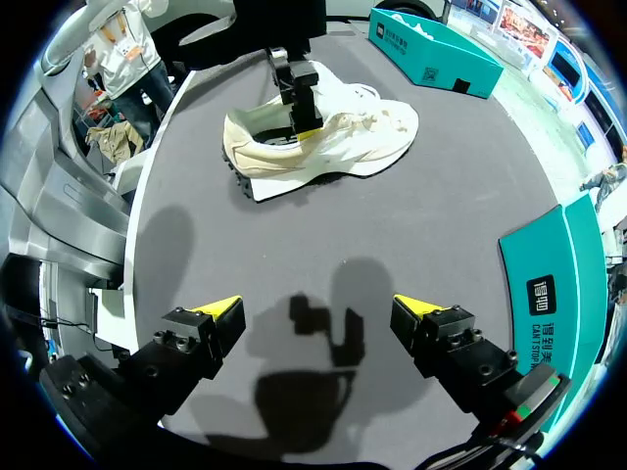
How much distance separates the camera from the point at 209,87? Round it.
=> around 42 centimeters
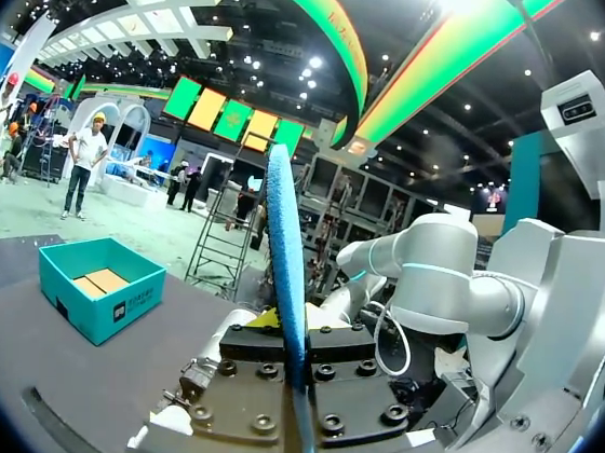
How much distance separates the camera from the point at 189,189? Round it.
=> around 614 centimeters
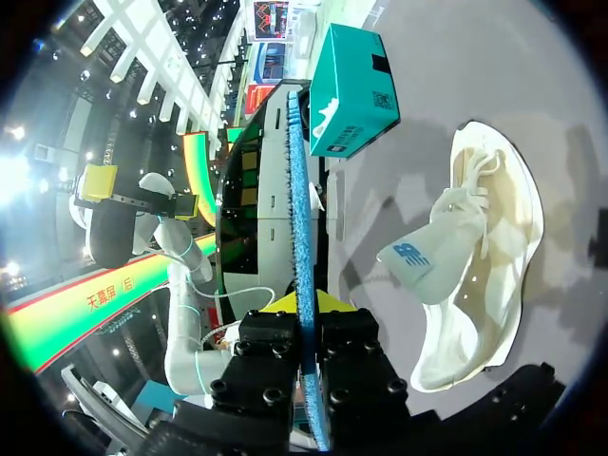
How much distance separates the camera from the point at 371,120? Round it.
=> around 39 centimeters
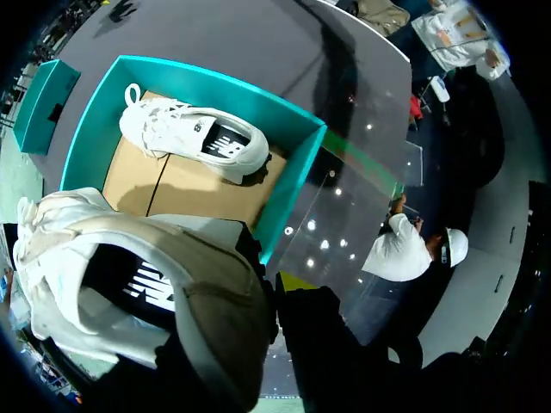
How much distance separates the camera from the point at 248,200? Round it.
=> around 34 centimeters
